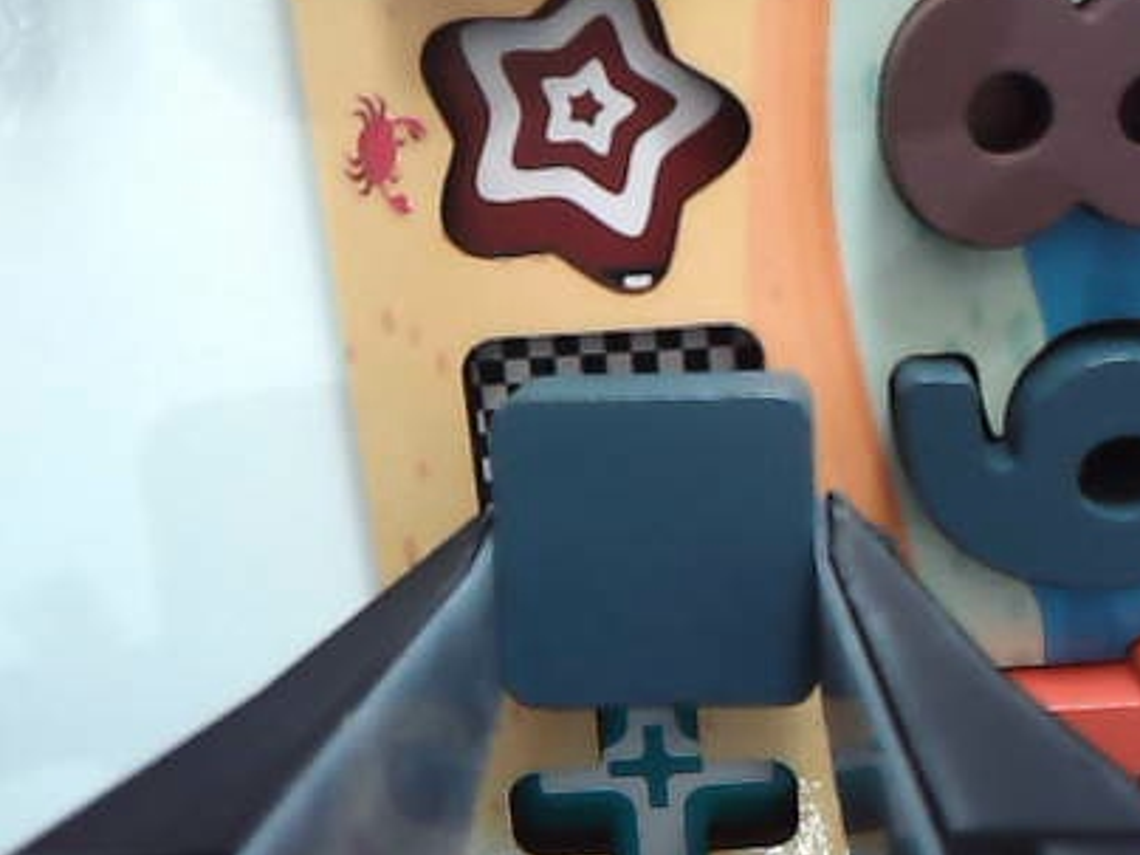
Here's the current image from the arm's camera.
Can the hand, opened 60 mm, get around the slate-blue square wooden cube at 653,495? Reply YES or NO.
YES.
